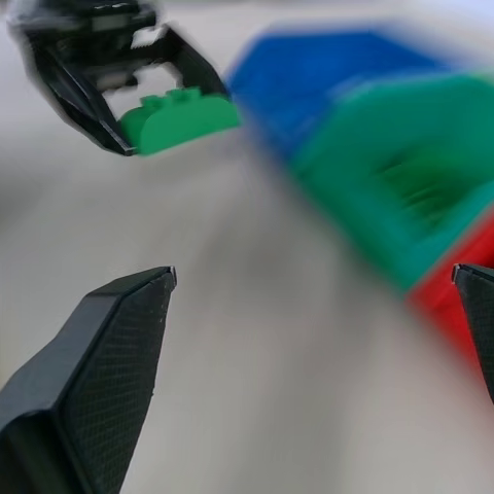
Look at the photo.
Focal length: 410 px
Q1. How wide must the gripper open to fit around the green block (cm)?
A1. 2.7 centimetres

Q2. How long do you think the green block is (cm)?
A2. 5.9 centimetres

